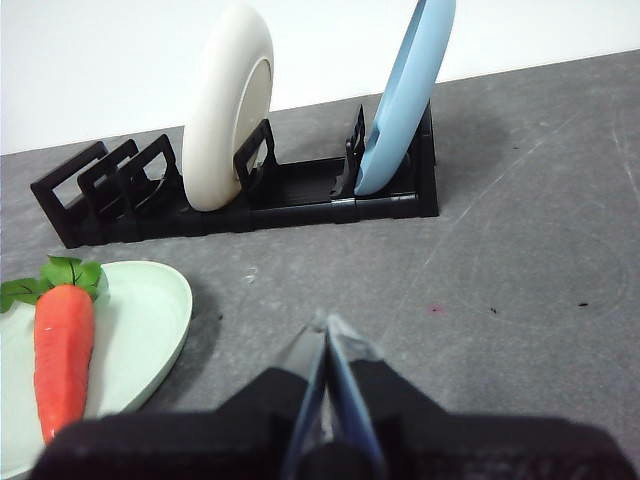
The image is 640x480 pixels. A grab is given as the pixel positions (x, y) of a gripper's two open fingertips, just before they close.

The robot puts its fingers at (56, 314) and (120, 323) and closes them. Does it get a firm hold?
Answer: No

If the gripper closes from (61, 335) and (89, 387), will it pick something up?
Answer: No

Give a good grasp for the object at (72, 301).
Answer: [[17, 388], [127, 331]]

